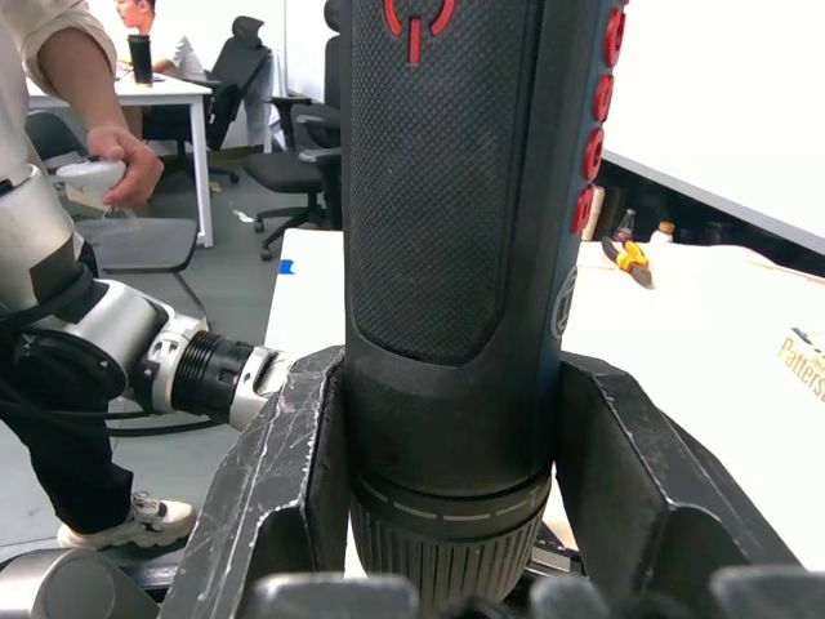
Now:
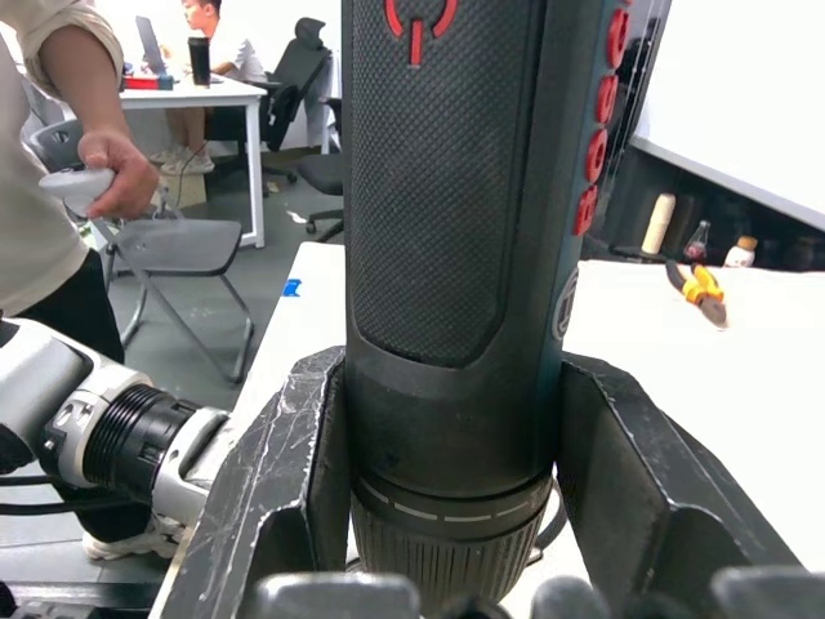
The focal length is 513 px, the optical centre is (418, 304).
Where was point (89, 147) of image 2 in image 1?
[102, 140]
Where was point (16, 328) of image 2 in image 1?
[106, 286]
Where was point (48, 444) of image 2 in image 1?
[147, 372]
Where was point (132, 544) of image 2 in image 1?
[110, 536]
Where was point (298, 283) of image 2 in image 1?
[291, 263]
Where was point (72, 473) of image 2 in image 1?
[163, 397]
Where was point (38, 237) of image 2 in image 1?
hidden
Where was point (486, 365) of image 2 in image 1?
on the gripper
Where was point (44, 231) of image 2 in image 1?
hidden
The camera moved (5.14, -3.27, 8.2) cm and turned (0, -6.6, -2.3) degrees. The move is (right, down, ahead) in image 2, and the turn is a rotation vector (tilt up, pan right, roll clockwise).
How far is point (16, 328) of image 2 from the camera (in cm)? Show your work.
In image 1: (106, 286)
Lens distortion: too large to triangulate
Depth by eye ≈ 26.9 cm
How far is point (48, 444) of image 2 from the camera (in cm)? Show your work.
In image 1: (147, 372)
Lens distortion: small
With the camera's turn undone = (147, 372) rotated by (0, 6.6, 2.3) degrees = (216, 359)
Disparity in x = 216 − 48 = 168 px
Pixels from centre = 216 − 418 = -202 px
Depth = (focal length × move right − pixels from centre × move ahead) ÷ disparity = (513 × 5.14 − (-202) × 8.2) ÷ 168 = (2636.82 − (-1656.4)) ÷ 168 = 4293.22 ÷ 168 = 25.6 cm
